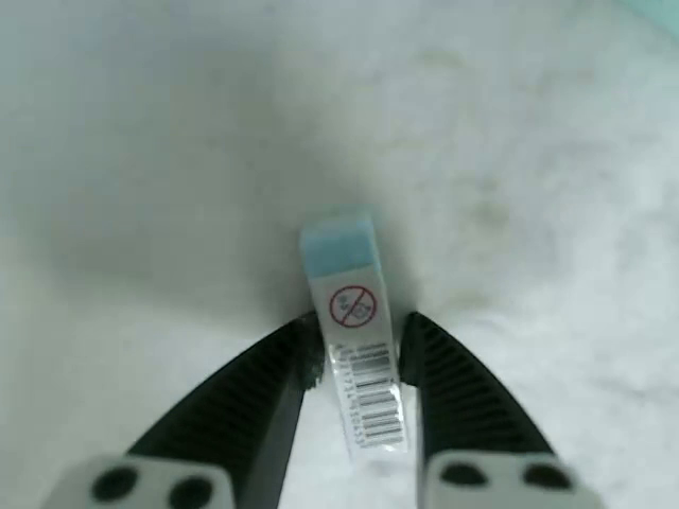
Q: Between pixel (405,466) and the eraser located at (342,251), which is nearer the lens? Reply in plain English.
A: Of the eraser located at (342,251) and pixel (405,466), the one in front from the camera's view is the eraser located at (342,251).
